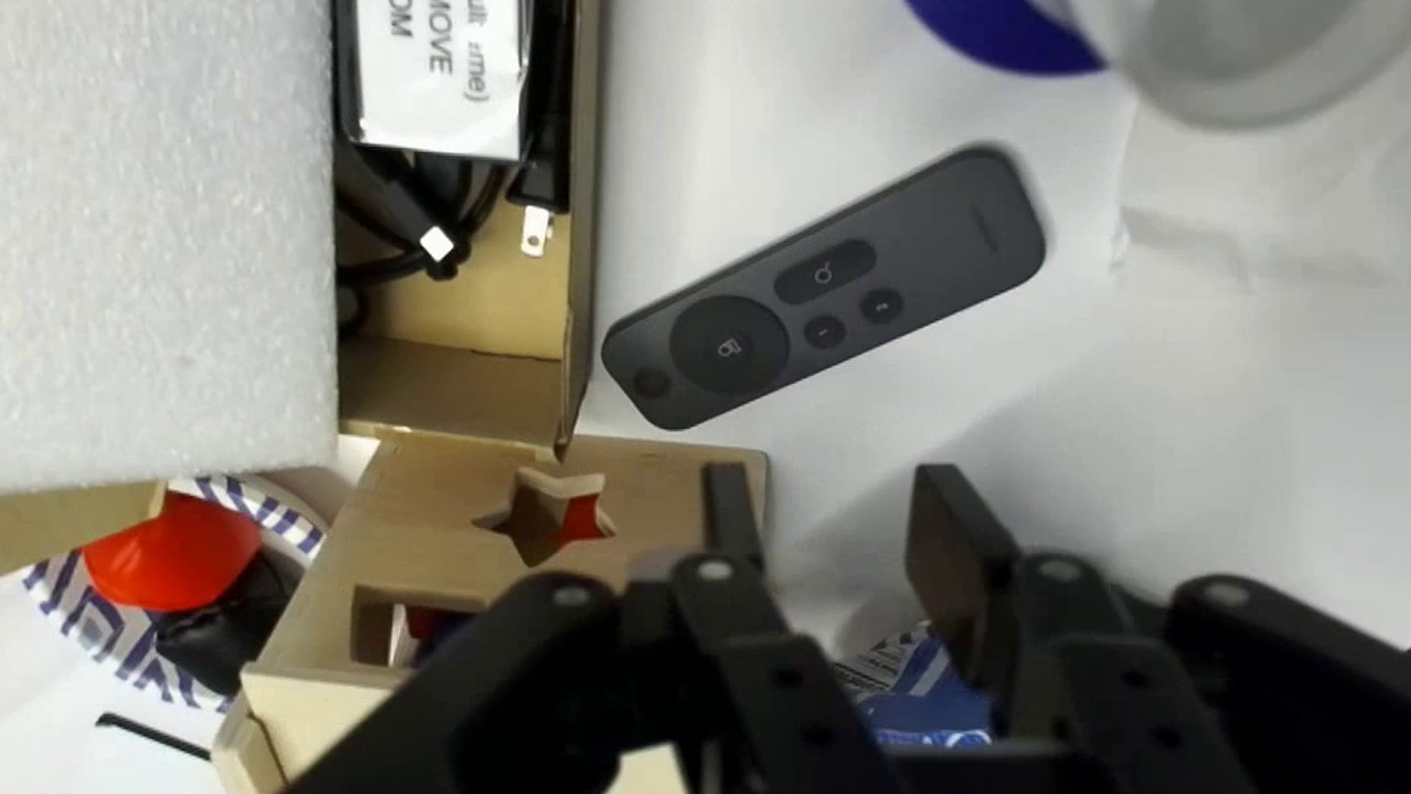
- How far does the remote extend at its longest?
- About 5.5 inches.
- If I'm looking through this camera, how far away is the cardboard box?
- About 12.7 inches.
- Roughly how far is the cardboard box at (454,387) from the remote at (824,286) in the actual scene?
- About 4.9 inches.
